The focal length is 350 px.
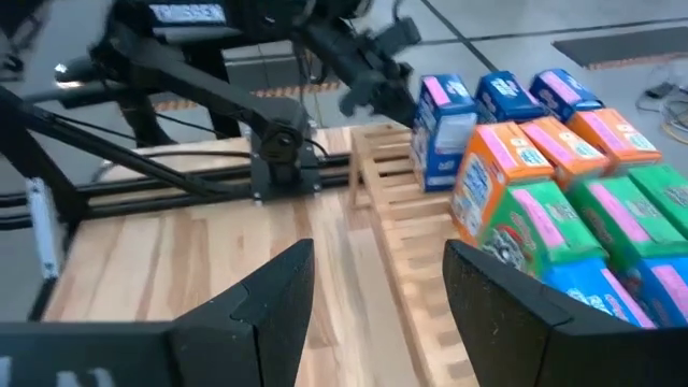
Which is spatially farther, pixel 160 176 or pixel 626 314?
pixel 160 176

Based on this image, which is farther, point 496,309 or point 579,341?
point 496,309

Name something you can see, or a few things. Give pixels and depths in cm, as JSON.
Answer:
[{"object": "counter", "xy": [161, 268], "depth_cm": 54.4}, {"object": "shelf", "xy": [392, 232], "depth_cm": 39.2}]

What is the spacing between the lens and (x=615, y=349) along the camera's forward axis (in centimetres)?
4.7

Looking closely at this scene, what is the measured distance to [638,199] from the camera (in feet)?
0.866

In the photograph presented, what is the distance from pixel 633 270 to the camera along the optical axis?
235mm

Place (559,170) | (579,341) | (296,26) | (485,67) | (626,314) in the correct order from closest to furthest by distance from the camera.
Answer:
(579,341)
(626,314)
(559,170)
(296,26)
(485,67)

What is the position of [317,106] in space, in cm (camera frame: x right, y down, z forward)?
(-20.1, -56.5, 221.9)

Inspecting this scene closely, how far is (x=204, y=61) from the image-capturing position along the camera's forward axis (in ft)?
2.755

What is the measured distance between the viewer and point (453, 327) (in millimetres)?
321

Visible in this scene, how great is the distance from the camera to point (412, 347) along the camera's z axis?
1.548ft

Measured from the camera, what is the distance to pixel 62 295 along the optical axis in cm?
50.9

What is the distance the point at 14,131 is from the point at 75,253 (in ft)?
0.666

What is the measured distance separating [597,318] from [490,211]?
0.883 ft

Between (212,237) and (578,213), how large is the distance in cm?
52.3

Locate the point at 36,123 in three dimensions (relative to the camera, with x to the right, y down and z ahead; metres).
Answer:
(-0.423, -0.098, 0.463)

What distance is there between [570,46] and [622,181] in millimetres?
3574

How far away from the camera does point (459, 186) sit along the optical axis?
1.236 feet
